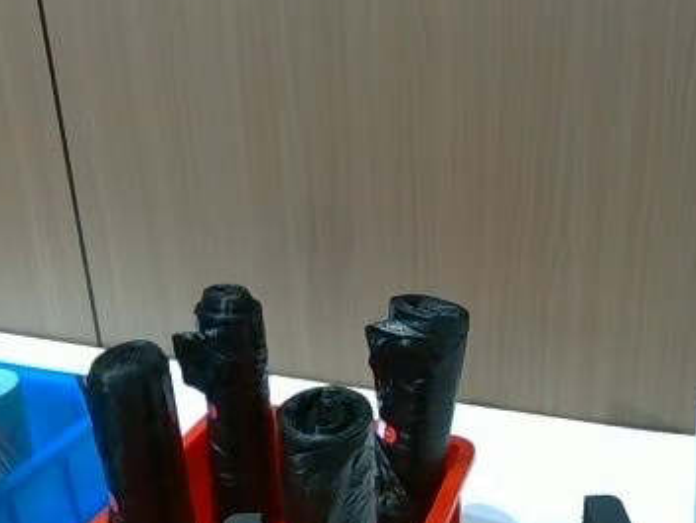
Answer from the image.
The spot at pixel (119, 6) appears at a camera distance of 65 cm.
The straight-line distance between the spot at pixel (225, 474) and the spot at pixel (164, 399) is 12 cm.
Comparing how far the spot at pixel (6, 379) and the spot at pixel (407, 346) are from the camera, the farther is the spot at pixel (6, 379).
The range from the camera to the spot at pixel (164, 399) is 38 cm.
